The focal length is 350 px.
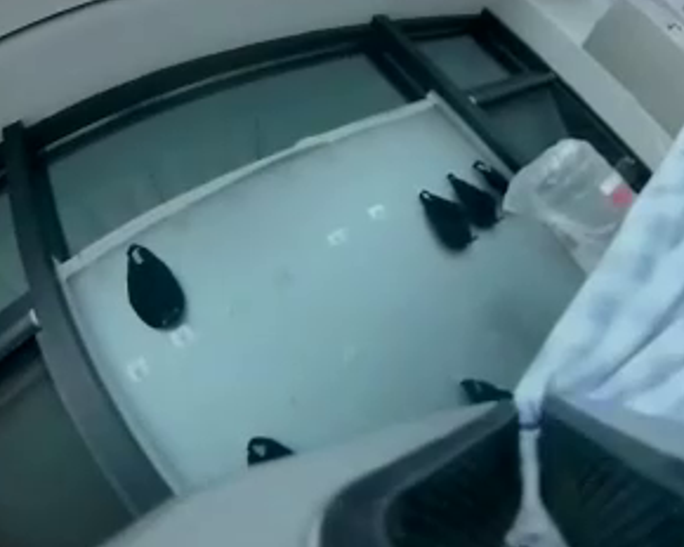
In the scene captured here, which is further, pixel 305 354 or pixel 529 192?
pixel 305 354

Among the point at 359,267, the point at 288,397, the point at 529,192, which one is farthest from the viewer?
the point at 359,267

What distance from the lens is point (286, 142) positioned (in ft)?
4.933

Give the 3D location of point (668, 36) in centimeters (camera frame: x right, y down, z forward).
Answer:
(172.4, -139.2, 115.9)

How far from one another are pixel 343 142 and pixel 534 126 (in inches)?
47.00

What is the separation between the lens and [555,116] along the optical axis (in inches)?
73.81

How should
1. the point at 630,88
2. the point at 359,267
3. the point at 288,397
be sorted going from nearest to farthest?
the point at 288,397
the point at 359,267
the point at 630,88

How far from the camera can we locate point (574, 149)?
31.16 inches

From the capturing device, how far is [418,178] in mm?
1426

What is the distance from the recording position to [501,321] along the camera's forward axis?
1.216m

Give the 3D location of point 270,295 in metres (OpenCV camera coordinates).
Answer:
(-0.219, 0.068, 1.178)

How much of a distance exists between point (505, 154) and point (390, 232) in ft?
2.237

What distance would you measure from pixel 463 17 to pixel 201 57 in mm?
1760

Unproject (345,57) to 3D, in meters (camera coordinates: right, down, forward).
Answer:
(-0.059, -1.117, 1.769)

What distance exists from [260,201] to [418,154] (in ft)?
2.205

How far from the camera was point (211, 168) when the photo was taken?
141.1cm

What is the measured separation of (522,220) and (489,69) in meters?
1.290

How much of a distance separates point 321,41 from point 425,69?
0.542m

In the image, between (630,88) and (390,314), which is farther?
(630,88)

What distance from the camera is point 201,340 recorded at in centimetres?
110.6

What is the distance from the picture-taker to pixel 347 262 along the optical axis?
4.090 feet

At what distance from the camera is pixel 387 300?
1.208 m

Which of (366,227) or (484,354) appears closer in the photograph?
(484,354)
